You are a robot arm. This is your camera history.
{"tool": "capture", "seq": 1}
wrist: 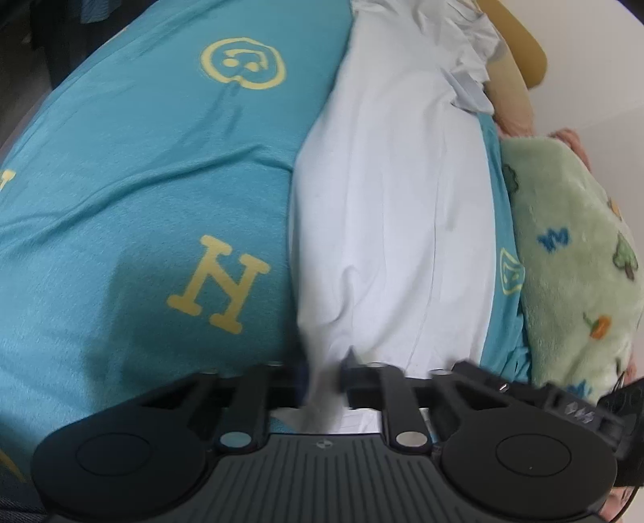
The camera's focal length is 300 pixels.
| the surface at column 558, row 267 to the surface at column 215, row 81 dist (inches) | 18.7 |
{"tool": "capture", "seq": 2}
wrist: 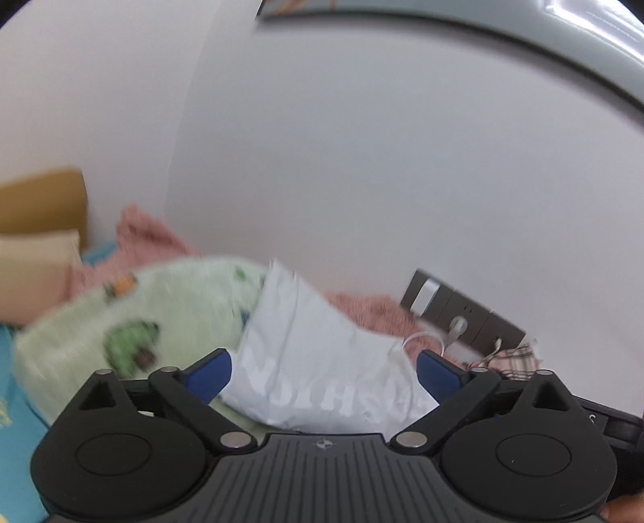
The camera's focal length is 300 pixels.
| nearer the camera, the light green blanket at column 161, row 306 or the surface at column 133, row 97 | light green blanket at column 161, row 306 |
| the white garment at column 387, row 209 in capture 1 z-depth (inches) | 8.6 |
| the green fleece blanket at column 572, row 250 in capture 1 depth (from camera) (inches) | 13.1 |
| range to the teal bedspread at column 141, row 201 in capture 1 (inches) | 5.3 |
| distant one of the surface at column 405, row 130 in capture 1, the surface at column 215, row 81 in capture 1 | surface at column 405, row 130 in capture 1 |
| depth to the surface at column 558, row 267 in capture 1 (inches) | 13.6 |
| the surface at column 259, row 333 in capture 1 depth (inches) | 6.1 |
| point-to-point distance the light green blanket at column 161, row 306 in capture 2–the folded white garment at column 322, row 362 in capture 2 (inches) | 9.1 |
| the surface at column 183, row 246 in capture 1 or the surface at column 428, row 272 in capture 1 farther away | surface at column 428, row 272 in capture 1 |
